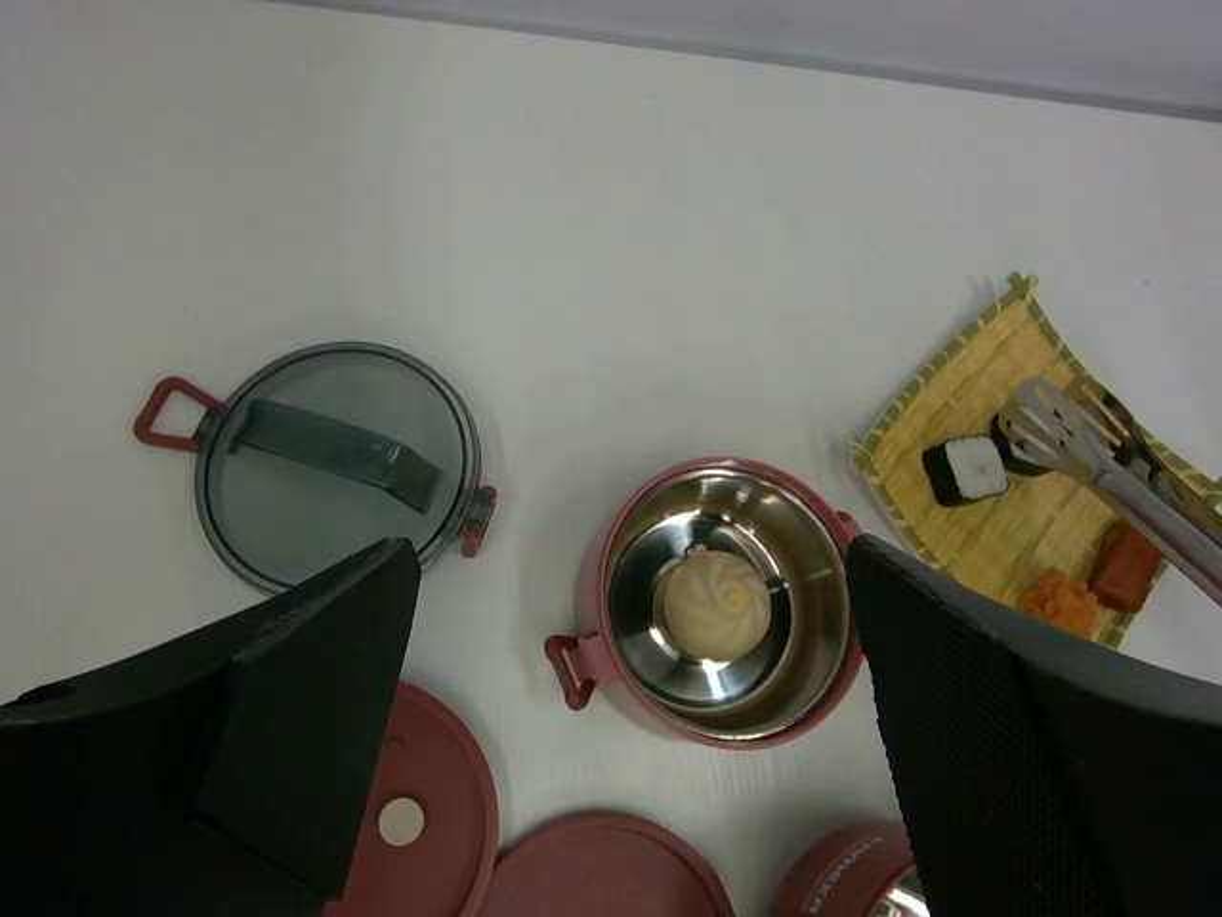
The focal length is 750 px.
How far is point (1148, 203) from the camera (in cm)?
62.5
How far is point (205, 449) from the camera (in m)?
0.378
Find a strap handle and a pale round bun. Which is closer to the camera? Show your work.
Strap handle: pixel (335, 465), depth ≈ 34.7 cm
Pale round bun: pixel (713, 600), depth ≈ 39.0 cm
Compare the depths: 34.7 < 39.0
Answer: strap handle
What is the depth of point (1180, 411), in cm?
56.2
